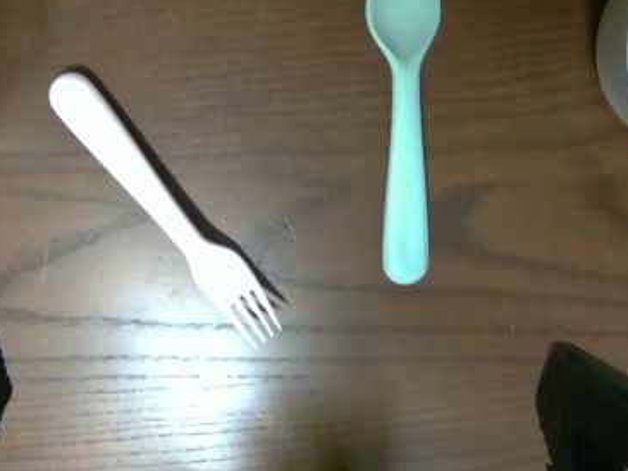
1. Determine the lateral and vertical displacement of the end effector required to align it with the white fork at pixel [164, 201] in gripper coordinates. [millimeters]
left 49; down 52
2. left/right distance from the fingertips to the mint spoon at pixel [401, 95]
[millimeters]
right 62
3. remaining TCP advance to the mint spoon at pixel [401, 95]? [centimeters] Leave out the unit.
17.6
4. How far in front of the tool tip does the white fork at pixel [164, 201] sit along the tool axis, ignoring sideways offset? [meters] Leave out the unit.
0.169
